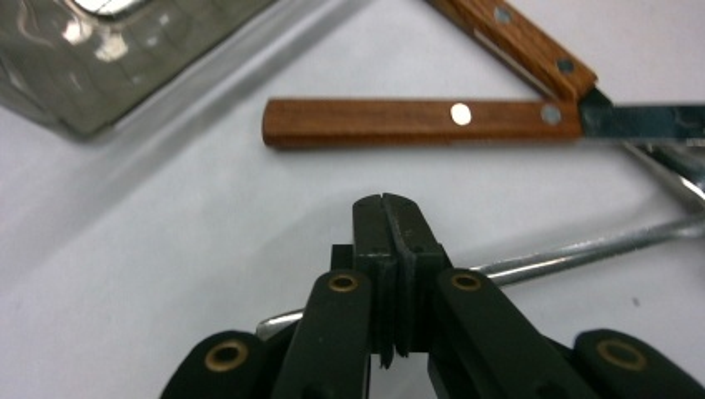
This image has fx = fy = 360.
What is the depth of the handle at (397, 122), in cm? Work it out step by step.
Physical span ~ 9.8 cm
Edge pixels: (263, 122), (579, 122)
Span in the image = 579 - 263 = 316 px
Distance from the camera = focal length * physical span / span in the image = 360 * 9.8 / 316 = 11.2 cm
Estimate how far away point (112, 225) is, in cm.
11.6
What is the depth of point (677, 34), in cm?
13.0
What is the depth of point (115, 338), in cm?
10.7
